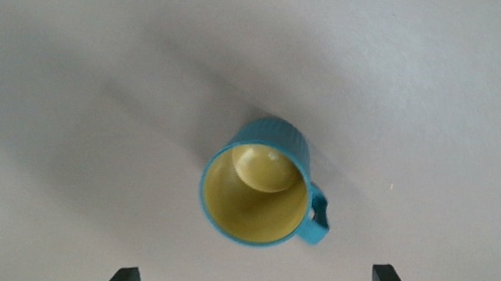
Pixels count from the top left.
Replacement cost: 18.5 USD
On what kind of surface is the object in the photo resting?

A plain, light grey surface

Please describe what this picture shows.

The picture shows a blue mug with a yellow interior on a plain pale surface, with two dark gripper tips visible at the bottom edge.

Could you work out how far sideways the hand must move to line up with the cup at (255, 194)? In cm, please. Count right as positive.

-1.2

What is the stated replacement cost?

The stated replacement cost is 18.5 USD.

